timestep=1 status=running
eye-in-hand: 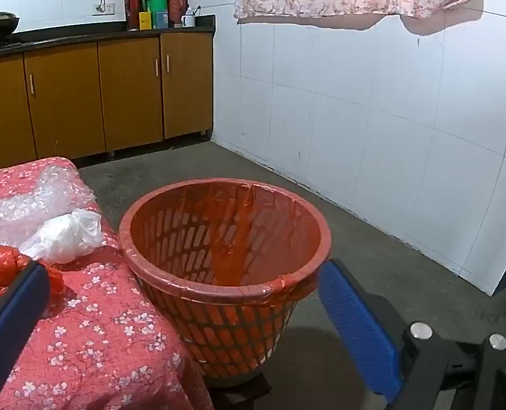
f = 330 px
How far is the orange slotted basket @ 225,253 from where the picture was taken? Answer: 59.0 cm.
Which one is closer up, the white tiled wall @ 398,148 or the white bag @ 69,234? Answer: The white bag is the nearer one.
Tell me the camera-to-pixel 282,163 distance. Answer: Pixel 282,163 sits about 175.7 cm away.
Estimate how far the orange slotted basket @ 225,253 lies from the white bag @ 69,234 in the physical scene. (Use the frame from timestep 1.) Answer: Best guess: 32.2 cm.
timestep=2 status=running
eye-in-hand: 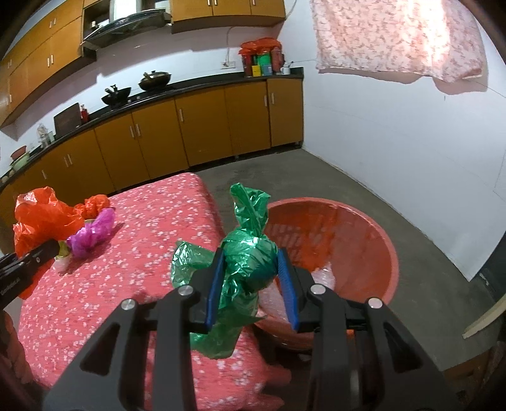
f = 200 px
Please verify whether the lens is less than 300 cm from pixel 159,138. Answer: yes
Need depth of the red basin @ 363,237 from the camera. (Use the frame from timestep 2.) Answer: 33.0 cm or so.
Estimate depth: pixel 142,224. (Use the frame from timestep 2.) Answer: 36.7 cm, roughly.
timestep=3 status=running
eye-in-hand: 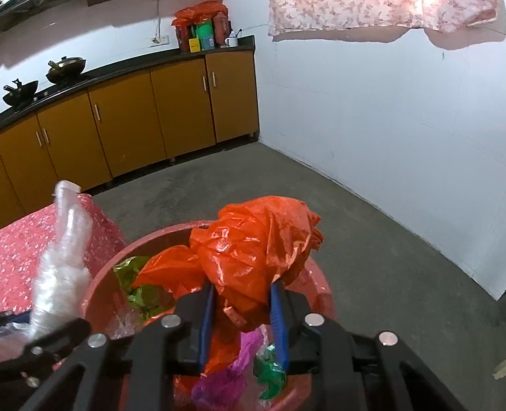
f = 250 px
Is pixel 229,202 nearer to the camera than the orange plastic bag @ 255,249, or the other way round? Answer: The orange plastic bag @ 255,249 is closer to the camera.
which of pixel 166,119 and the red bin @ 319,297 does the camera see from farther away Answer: Pixel 166,119 lies farther out.
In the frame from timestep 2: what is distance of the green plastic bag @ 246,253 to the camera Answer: Roughly 11.2 cm.
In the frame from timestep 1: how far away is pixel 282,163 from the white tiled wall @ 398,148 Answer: approx 71.2 cm
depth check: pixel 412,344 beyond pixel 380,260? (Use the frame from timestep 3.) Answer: no
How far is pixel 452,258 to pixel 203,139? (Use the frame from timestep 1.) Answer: My estimate is 176.1 cm.
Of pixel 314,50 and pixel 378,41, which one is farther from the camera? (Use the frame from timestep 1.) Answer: Pixel 314,50, by depth.
